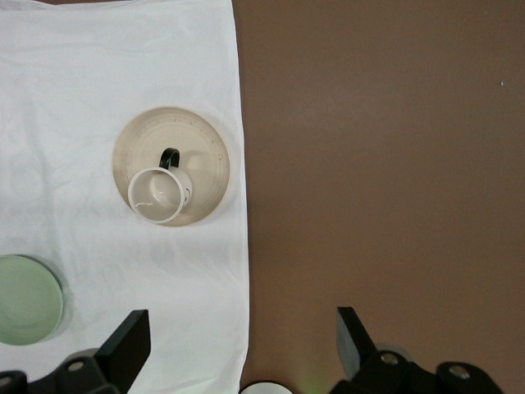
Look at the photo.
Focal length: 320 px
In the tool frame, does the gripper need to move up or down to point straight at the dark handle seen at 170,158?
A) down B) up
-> B
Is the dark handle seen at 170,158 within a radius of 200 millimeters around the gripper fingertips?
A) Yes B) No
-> B
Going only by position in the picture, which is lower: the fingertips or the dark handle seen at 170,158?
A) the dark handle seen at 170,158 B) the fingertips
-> B
